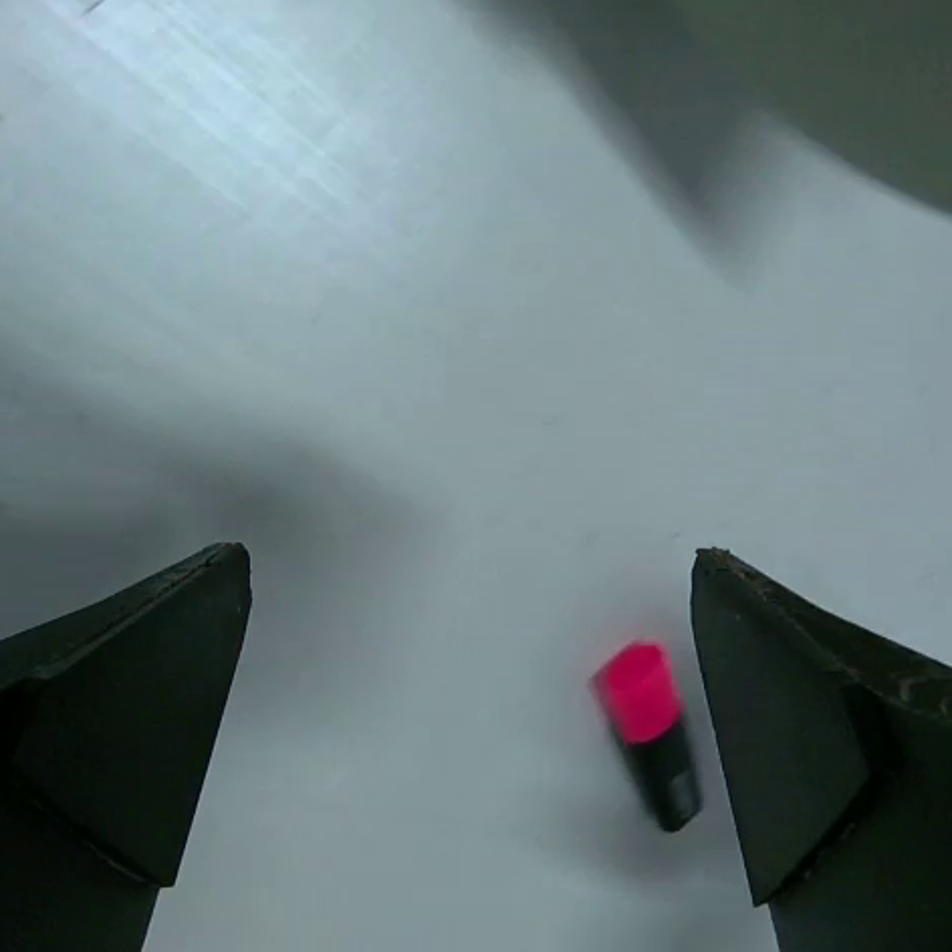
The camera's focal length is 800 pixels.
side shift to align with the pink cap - right 5.6 centimeters
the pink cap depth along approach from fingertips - 4.2 centimeters
